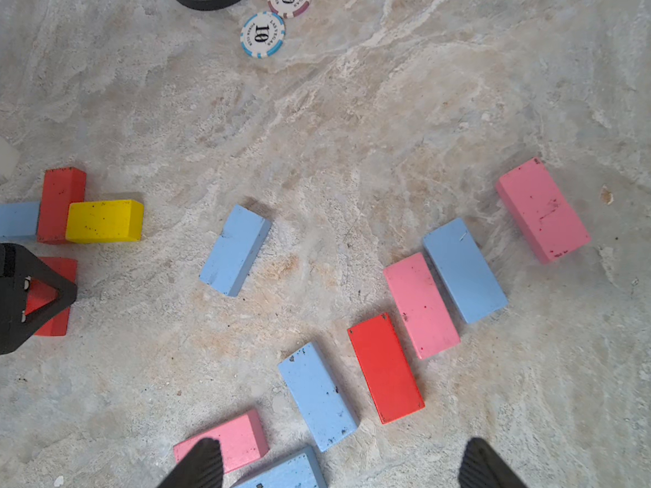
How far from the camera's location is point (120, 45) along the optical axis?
360 millimetres

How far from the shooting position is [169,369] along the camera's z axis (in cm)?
29.4

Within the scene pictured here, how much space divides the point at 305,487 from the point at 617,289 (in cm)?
23.1

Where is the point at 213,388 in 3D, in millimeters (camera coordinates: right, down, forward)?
(-83, 100, 283)

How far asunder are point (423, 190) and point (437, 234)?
0.037 metres

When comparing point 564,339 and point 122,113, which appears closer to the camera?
point 564,339

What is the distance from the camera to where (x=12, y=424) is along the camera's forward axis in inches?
12.56

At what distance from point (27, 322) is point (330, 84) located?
0.904 feet

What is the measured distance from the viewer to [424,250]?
26.2 cm

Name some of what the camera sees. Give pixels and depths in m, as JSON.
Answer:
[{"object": "loose blocks", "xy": [386, 367], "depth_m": 0.243}]

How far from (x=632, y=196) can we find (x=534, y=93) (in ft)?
0.297

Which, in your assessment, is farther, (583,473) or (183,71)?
(183,71)

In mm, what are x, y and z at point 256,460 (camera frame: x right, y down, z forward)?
(-46, 134, 252)

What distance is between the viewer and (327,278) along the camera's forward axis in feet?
0.904

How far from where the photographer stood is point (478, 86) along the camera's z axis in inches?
10.68

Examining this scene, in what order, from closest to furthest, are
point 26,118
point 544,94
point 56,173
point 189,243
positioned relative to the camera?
point 544,94, point 189,243, point 56,173, point 26,118

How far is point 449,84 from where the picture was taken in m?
0.277

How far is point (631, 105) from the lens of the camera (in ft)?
0.800
